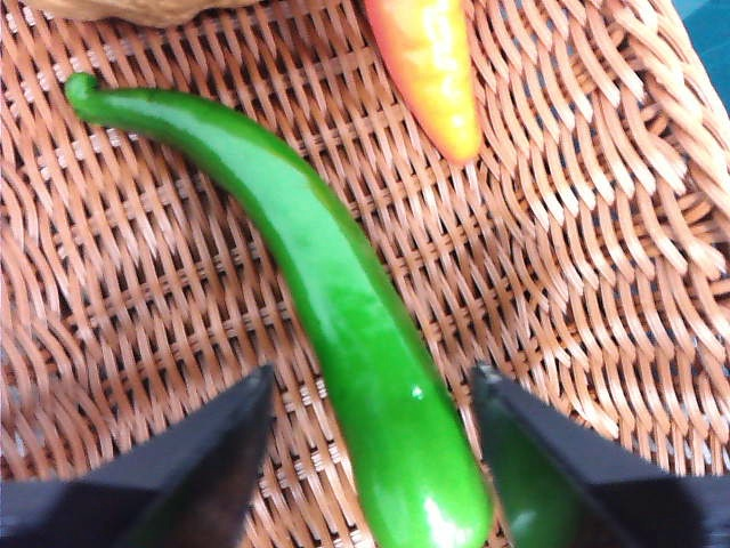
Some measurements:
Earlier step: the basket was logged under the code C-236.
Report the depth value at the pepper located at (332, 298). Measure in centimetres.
roughly 12.6 centimetres
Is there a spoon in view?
No, there is no spoon in view.
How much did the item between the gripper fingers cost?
Can't tell from the photo.
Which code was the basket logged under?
The basket was logged under the code C-236.
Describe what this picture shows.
A curved, shiny green pepper-like item lies on a woven wicker surface between two dark gripper fingers, with part of an orange and yellow item and a tan object at the top edge.
